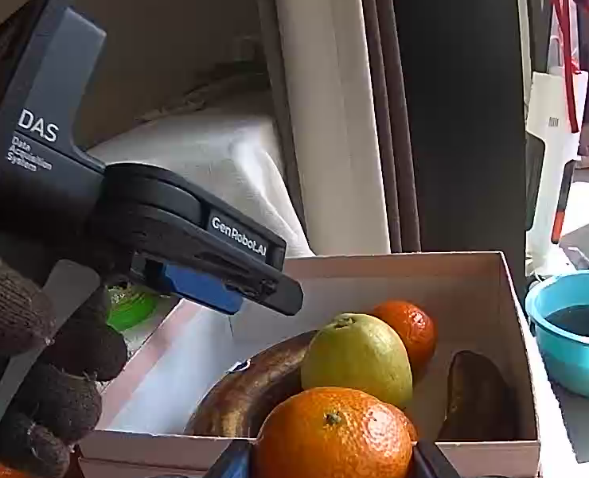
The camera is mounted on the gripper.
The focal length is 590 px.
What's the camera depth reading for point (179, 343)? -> 351 mm
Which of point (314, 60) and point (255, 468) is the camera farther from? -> Point (314, 60)
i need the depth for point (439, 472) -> 107 mm
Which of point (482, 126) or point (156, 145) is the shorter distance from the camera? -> Point (156, 145)
